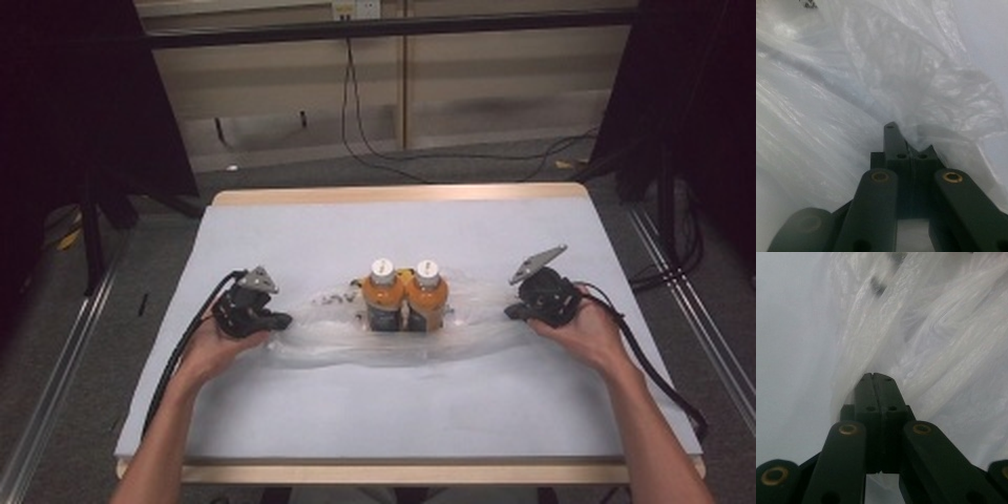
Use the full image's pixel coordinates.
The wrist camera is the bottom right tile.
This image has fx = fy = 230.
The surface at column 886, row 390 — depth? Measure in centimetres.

9.1 centimetres

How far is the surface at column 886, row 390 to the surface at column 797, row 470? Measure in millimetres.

46 millimetres

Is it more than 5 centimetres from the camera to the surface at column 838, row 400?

yes

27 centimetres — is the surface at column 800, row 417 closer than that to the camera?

yes

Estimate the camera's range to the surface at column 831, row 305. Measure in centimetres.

13.0 centimetres

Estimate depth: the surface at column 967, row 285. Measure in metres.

0.155 metres

